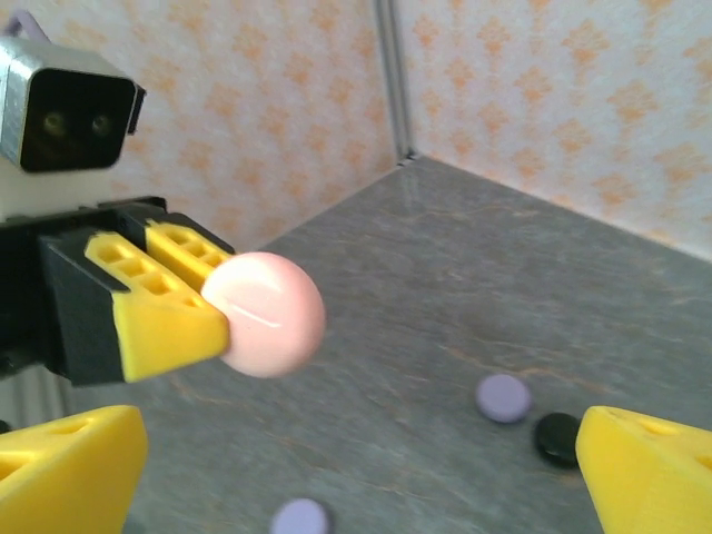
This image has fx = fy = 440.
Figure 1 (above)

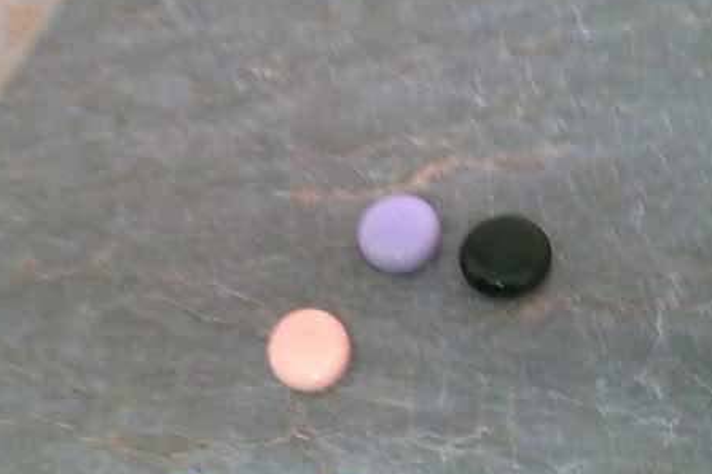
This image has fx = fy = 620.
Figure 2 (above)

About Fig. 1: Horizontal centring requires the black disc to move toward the left.
